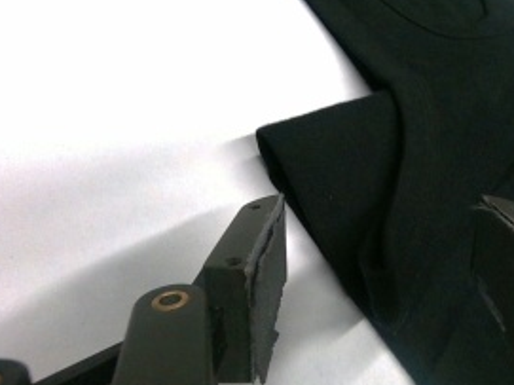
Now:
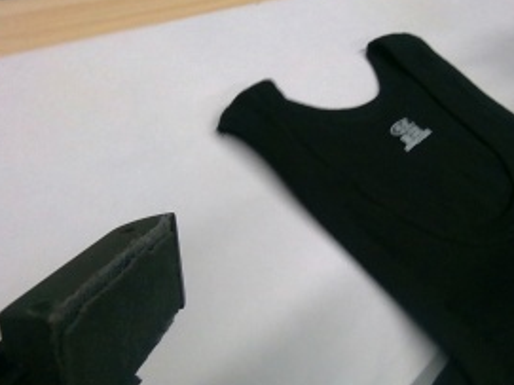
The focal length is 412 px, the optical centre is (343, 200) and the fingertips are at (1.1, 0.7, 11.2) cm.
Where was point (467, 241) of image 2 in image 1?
[427, 28]
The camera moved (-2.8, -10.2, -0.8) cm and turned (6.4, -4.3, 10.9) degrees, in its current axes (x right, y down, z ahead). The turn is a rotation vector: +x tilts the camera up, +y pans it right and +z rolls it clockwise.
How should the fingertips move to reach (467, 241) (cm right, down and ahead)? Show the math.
Same point in image 1: (427, 28)
Lens distortion: small
Corrected for the turn = (427, 28) rotated by (-6.4, 4.3, -10.9) degrees = (426, 62)
Parallax in y = 62 − 241 = -179 px
Pixels from centre = 62 − 200 = -138 px
Depth = (focal length × move down − pixels from centre × move ahead) ÷ parallax = (412 × (-10.2) − (-138) × (-0.8)) ÷ (-179) = (-4202.4 − 110.4) ÷ (-179) = -4312.8 ÷ (-179) = 24.1 cm
Right of the camera = (x − centre x) × depth ÷ focal length = (467 − 343) × 24.1 ÷ 412 = 7.3 cm
Down from the camera = (y − centre y) × depth ÷ focal length = (241 − 200) × 24.1 ÷ 412 = 2.4 cm
Offset = (right, down, depth) − fingertips = (7.3, 2.4, 24.1) − (1.1, 0.7, 11.2) = (6.2, 1.7, 12.9) cm
Between the fingers? no
